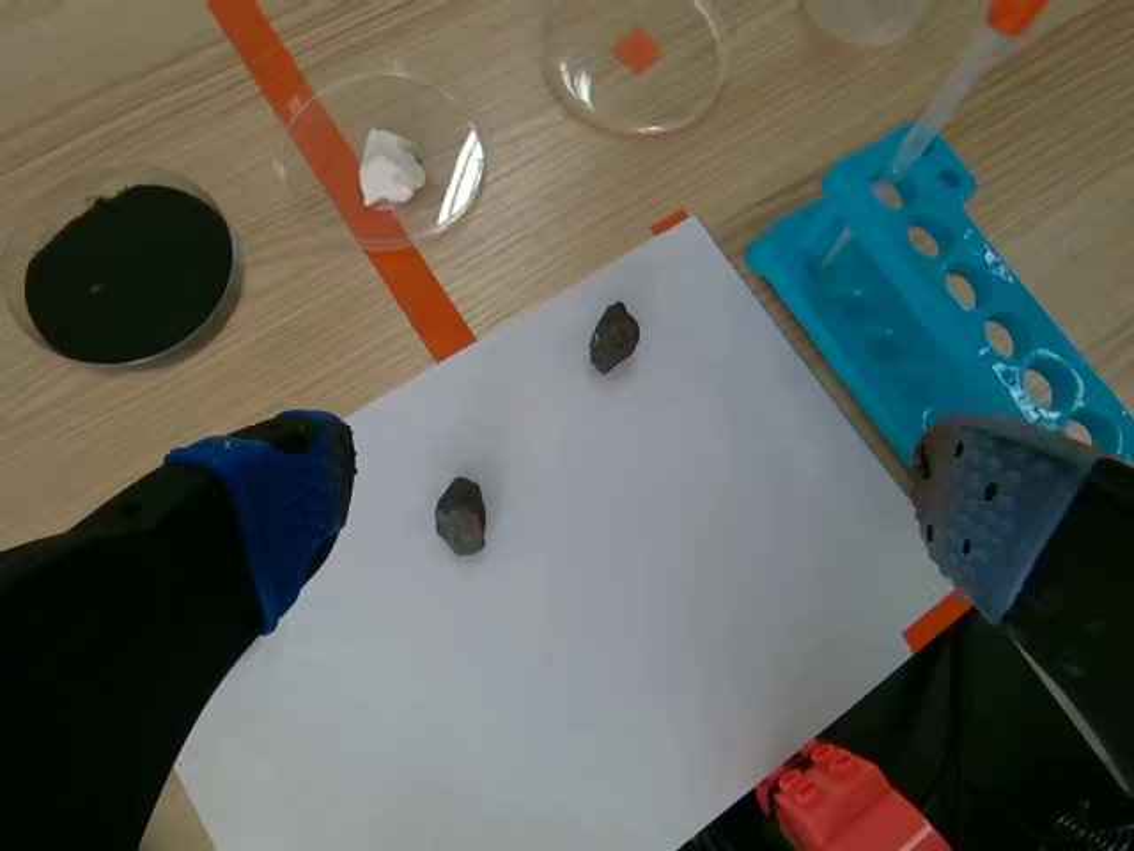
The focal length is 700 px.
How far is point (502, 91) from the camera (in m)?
0.328
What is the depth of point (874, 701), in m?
0.280
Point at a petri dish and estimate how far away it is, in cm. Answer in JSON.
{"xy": [383, 98], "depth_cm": 32.0}
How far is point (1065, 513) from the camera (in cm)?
8.3
